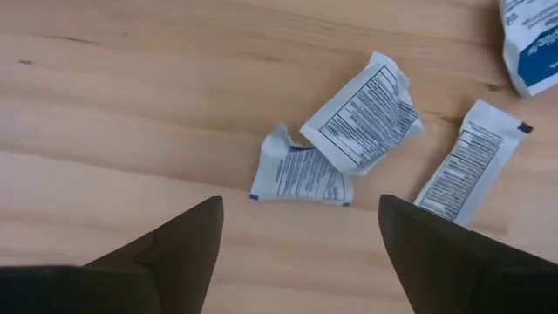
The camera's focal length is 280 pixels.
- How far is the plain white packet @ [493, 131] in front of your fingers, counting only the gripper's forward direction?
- roughly 3.4 centimeters
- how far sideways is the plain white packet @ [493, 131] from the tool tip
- right by 9.2 centimeters
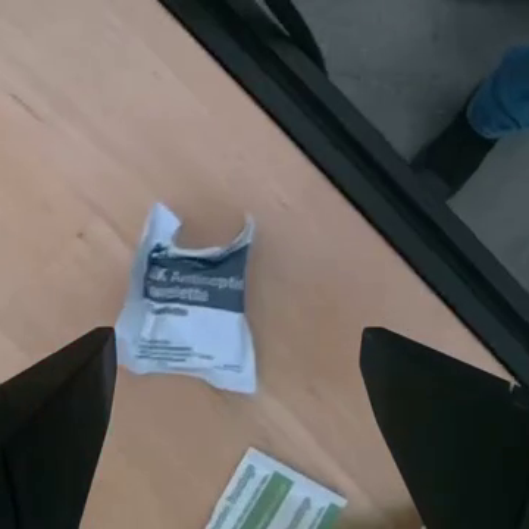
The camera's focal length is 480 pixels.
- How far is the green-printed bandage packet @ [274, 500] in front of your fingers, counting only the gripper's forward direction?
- roughly 2.2 centimeters
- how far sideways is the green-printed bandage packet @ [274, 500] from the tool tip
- right by 1.3 centimeters
